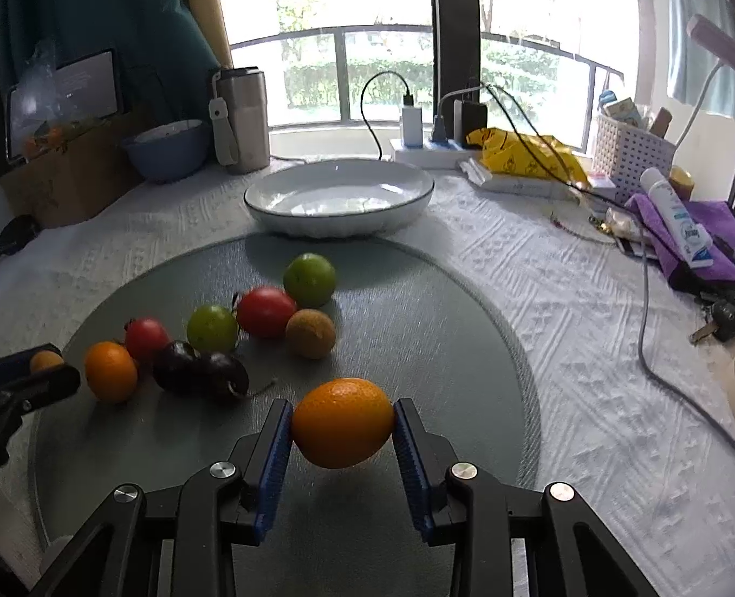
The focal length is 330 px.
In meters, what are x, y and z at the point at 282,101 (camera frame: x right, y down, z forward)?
(-0.493, -1.221, 1.741)

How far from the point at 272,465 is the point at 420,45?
6.750ft

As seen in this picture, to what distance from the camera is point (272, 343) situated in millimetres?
180

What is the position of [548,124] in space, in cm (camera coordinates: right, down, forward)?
(115.0, -109.8, 165.9)

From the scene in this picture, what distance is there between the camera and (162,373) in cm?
14.1

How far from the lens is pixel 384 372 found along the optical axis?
0.164m

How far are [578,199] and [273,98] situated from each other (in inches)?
77.22

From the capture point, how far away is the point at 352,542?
0.327 ft

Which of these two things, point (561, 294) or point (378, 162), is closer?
point (561, 294)

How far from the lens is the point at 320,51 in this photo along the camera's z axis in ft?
4.983

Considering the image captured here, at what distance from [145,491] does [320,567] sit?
8.7 cm

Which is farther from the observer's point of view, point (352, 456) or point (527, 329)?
point (527, 329)

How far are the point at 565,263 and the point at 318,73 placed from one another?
193.3cm

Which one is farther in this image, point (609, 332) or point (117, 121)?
point (117, 121)

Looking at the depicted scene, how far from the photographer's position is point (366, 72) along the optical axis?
1.603 m

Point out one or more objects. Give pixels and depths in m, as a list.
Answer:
- steel tumbler [243, 118]: 0.390 m
- tablecloth [535, 301]: 0.206 m

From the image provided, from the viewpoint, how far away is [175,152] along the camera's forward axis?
1.330ft

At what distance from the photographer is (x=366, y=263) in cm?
24.1
